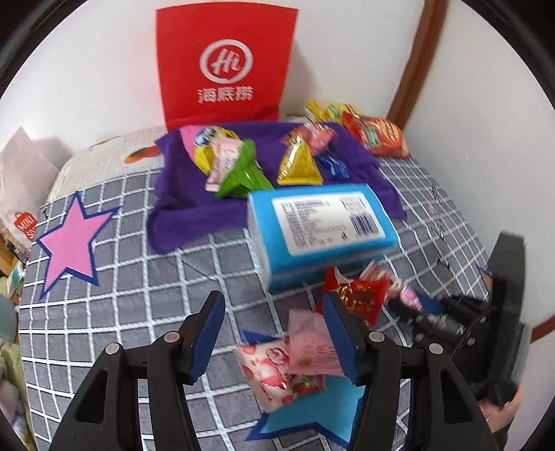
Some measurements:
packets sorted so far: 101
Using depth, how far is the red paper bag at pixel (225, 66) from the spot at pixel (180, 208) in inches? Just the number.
9.8

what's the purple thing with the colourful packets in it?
an open bin or box

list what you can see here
Snack-like packets, a purple bin, a blue and white box, a red panel with a white logo, star shapes on a patterned cloth, and black gripper fingers.

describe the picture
A black gripper reaches over a patterned cloth with star shapes, where colourful packets lie loose and in a purple bin next to a blue box.

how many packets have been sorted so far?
101 packets

